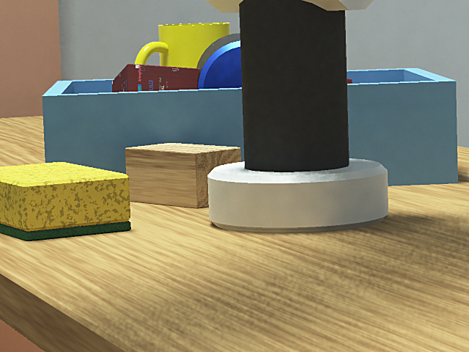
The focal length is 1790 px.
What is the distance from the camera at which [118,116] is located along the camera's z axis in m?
1.294

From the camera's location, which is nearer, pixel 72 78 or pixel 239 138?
pixel 239 138

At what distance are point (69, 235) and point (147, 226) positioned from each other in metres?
0.059

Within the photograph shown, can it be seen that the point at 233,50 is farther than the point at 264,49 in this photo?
Yes

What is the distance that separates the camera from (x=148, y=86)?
136.3 centimetres

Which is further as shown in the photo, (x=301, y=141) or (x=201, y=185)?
(x=201, y=185)

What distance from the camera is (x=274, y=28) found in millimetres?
1092

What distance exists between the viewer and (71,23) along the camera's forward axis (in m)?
5.250

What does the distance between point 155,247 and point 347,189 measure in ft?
0.412

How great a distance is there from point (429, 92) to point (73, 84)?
1.069 feet

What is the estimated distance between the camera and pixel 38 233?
108.8 cm

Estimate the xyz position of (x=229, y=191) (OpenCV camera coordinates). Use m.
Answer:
(-0.003, 0.010, 1.096)

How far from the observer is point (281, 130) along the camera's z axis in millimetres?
1098

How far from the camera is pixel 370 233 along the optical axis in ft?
3.512

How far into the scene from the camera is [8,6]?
458.8cm

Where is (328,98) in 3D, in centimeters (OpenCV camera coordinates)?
(5.8, -4.7, 110.0)

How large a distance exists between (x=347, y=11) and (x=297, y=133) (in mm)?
3622
